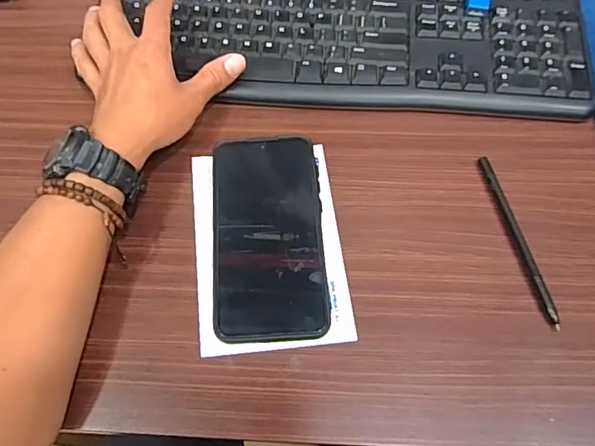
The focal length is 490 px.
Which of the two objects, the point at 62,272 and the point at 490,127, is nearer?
the point at 62,272

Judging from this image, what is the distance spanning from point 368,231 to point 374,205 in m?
0.024

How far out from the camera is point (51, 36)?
0.465m

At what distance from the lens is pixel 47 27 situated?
0.470 m

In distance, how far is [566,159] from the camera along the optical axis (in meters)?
0.409

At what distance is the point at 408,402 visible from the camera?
0.319 meters

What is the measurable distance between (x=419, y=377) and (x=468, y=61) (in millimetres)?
268

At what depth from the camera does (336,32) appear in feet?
1.452

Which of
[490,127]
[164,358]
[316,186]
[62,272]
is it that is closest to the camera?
[62,272]

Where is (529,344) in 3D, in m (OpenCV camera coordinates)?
(0.157, 0.083, 0.340)

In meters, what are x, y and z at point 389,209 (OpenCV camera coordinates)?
(0.071, -0.010, 0.386)

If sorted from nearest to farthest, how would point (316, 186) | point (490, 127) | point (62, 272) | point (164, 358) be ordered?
point (62, 272), point (164, 358), point (316, 186), point (490, 127)

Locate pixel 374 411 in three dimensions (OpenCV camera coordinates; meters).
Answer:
(0.050, 0.123, 0.317)

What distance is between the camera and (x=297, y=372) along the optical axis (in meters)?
0.326

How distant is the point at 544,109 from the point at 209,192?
28.1 centimetres

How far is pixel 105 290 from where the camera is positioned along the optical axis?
0.347 meters

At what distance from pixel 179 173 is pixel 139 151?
0.054m

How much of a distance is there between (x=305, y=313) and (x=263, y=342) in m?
0.034

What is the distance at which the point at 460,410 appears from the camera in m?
0.318

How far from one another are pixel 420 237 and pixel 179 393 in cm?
20.7

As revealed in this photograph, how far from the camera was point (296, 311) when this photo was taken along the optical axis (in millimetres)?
330

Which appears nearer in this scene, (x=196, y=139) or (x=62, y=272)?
(x=62, y=272)
